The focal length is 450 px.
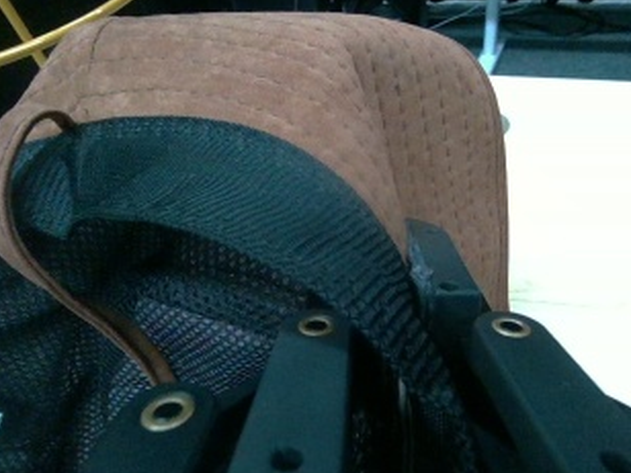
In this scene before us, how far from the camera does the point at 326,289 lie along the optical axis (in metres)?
0.072

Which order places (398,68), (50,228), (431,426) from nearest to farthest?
(431,426)
(50,228)
(398,68)

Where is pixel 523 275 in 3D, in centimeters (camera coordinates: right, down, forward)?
(13.2, 2.5, 27.4)

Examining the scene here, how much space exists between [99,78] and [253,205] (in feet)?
0.229

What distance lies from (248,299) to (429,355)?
5.2cm

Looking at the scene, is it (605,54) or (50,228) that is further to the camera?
(605,54)

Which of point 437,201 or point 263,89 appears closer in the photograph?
point 263,89

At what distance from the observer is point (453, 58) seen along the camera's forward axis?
146 millimetres

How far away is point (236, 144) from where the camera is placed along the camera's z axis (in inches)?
3.67

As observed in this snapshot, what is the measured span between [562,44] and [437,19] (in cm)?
49.2

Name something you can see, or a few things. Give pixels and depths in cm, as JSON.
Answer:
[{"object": "brim", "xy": [300, 84], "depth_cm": 10.7}]

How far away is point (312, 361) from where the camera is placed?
0.215ft

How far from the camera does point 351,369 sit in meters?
0.065

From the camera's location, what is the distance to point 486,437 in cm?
6.3

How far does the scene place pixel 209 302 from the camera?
0.113 metres

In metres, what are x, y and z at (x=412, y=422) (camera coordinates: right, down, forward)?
(0.015, 0.030, 0.070)

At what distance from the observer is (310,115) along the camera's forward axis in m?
0.102

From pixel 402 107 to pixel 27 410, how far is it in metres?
0.144
